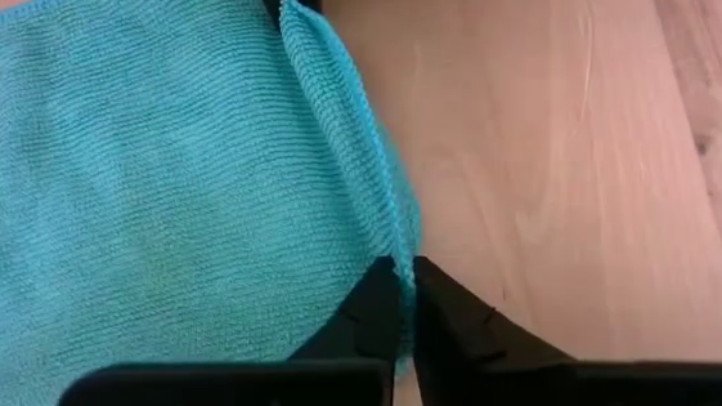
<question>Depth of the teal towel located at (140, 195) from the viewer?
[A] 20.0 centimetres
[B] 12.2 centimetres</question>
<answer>[B]</answer>
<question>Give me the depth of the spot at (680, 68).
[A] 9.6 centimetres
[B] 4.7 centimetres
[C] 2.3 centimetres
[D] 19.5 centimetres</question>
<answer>[A]</answer>
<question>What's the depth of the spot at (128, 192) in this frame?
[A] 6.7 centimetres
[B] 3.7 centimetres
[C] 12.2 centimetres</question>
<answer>[C]</answer>
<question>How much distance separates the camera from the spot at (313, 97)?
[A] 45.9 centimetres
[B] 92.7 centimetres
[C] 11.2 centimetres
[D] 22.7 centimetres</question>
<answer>[C]</answer>
